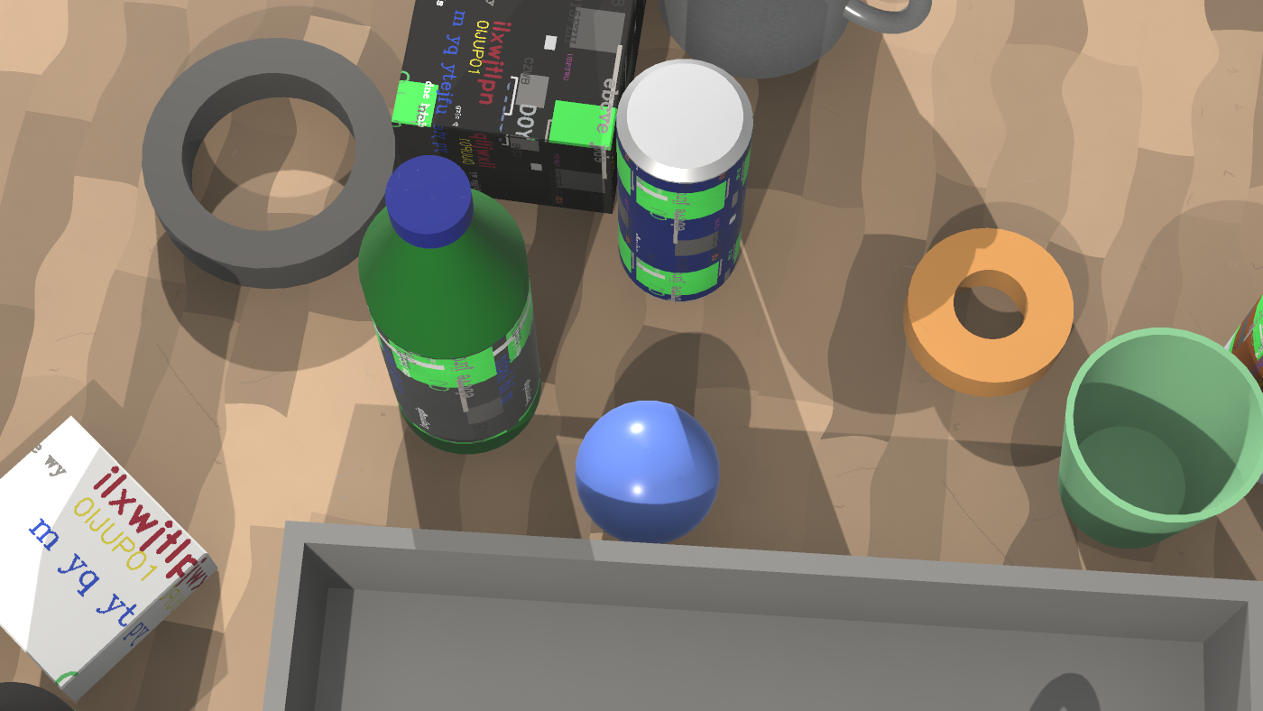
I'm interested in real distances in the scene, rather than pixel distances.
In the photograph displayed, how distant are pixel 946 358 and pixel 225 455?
0.310 meters

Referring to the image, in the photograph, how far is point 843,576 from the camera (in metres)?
0.861

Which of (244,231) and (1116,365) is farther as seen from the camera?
(244,231)

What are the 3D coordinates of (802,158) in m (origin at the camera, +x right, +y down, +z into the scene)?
(0.077, -0.088, 1.003)

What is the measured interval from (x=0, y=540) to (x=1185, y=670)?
0.489m

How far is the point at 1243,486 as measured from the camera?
864 mm

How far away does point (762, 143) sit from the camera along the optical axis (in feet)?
3.300

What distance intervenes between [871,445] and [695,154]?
6.76 inches

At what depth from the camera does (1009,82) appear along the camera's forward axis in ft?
3.334

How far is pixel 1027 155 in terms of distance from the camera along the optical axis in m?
1.004

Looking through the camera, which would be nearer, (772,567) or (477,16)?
(772,567)

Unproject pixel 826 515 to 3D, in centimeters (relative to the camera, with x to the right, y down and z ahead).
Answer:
(8.3, 6.8, 94.7)

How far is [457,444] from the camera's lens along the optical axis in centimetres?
94.3

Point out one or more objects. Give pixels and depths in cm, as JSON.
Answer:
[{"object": "cup", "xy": [1158, 437], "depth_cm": 95.4}, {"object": "box", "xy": [87, 559], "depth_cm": 91.4}]

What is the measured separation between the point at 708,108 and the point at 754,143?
5.70 inches

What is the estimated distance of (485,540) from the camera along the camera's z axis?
0.866 metres

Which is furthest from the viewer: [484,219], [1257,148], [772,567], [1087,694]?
[1257,148]

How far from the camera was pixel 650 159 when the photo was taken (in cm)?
85.6
